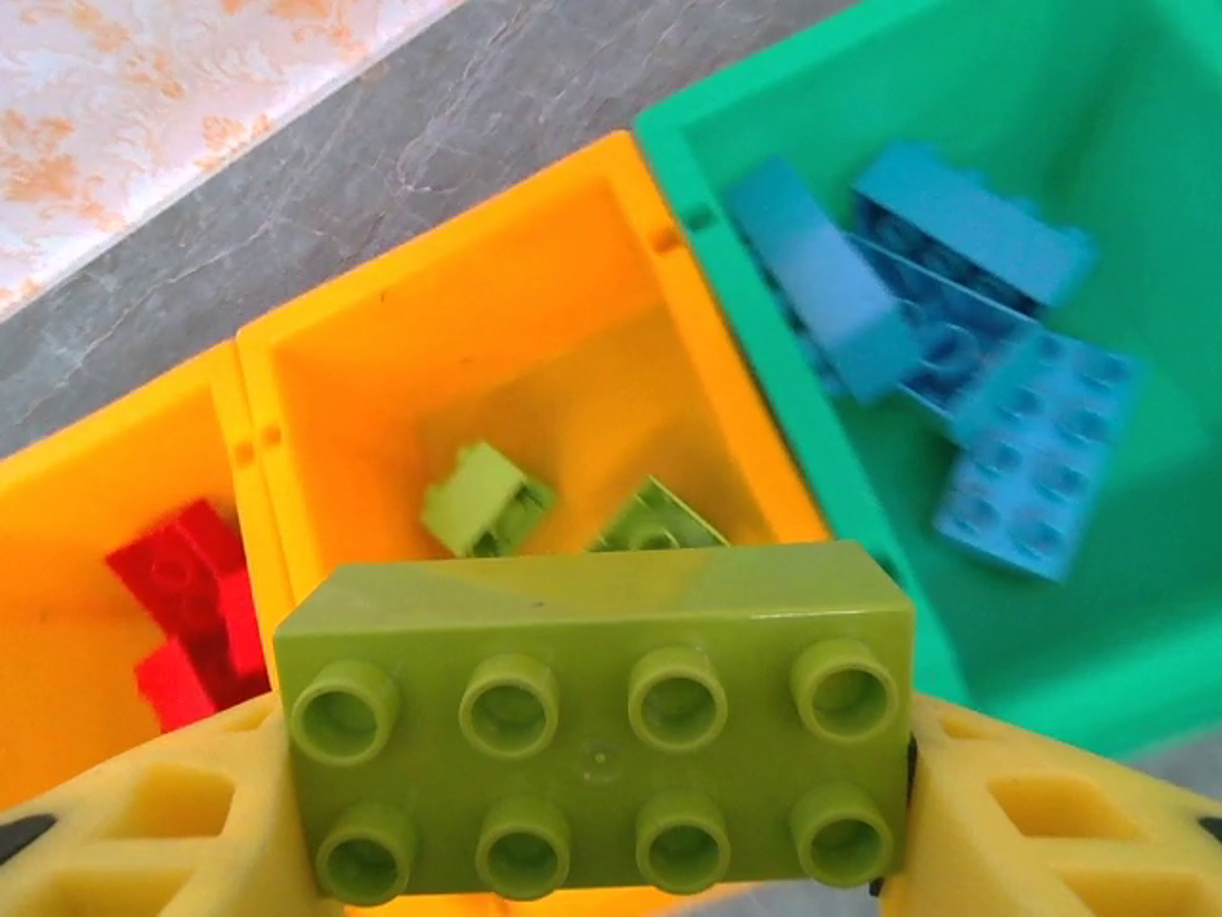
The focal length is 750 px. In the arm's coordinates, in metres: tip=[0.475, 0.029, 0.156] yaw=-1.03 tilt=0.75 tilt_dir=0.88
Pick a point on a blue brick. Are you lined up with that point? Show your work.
Blue brick: at (1020, 497)
Spot straight below the gripper: (621, 733)
Error right in the image: about 0.073 m
Error up in the image: about 0.047 m
Image right, in the arm's axes = (cos(yaw), sin(yaw)) = (cos(-1.03), sin(-1.03)) = (0.515, -0.857)
Image up, in the arm's axes = (-sin(yaw), cos(yaw)) = (0.857, 0.515)
Move = error right * image right + error up * image up = 0.073 * (0.515, -0.857) + 0.047 * (0.857, 0.515) = (0.078, -0.038) m
Target = tip + move = (0.475, 0.029) + (0.078, -0.038) = (0.553, -0.009) m
Length of the move = sqrt(0.078^2 + (-0.038)^2) = 0.087 m
Lined up (within 0.02 m)? 0.087 >= 0.02, so no
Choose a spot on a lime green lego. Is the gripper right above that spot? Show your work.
Lime green lego: at (482, 514)
Spot straight below the gripper: (621, 733)
Error right in the image: about -0.073 m
Error up in the image: about 0.047 m
Image right, in the arm's axes = (cos(yaw), sin(yaw)) = (cos(-1.03), sin(-1.03)) = (0.515, -0.857)
Image up, in the arm's axes = (-sin(yaw), cos(yaw)) = (0.857, 0.515)
Move = error right * image right + error up * image up = -0.073 * (0.515, -0.857) + 0.047 * (0.857, 0.515) = (0.003, 0.087) m
Target = tip + move = (0.475, 0.029) + (0.003, 0.087) = (0.478, 0.116) m
Length of the move = sqrt(0.003^2 + 0.087^2) = 0.087 m
Lined up (within 0.02 m)? 0.087 >= 0.02, so no
